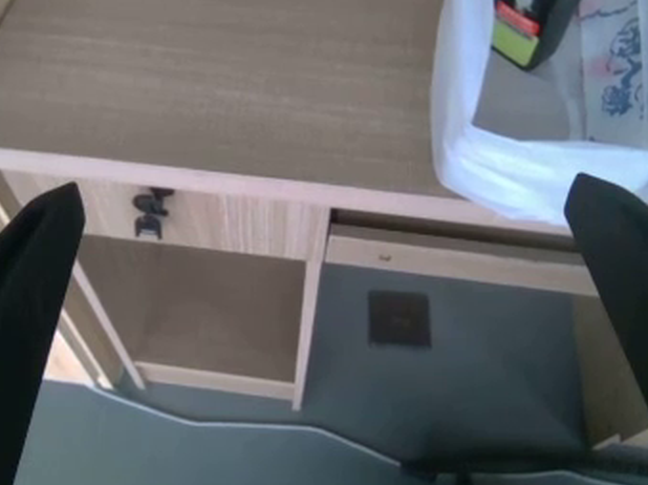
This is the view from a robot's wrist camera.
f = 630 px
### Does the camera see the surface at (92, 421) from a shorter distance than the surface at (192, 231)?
No.

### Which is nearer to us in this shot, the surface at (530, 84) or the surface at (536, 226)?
The surface at (536, 226).

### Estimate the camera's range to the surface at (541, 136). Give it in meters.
Approximately 0.497 metres.

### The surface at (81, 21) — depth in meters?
Approximately 0.523 metres.

